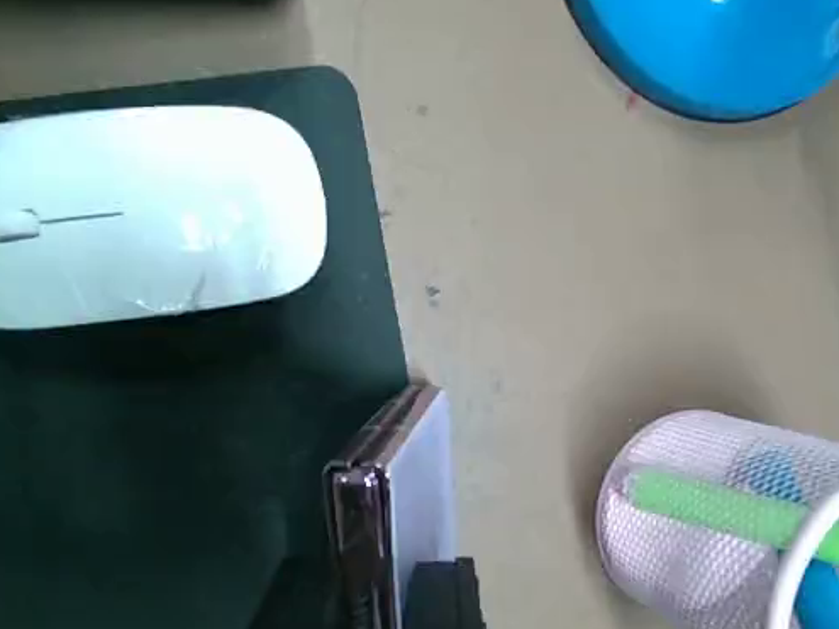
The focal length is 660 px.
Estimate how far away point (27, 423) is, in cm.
20.3
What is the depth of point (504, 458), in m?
0.239
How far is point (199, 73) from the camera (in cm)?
20.3
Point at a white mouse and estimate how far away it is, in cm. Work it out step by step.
Position in the image: (126, 214)
Edge pixels: (111, 111), (133, 317)
Size in pixels = sqrt((133 - 111)^2 + (317 - 111)^2) = 207 px
Real size ≈ 5.6 cm
Distance = focal length * real size / size in pixels = 660 * 5.6 / 207 = 17.9 cm
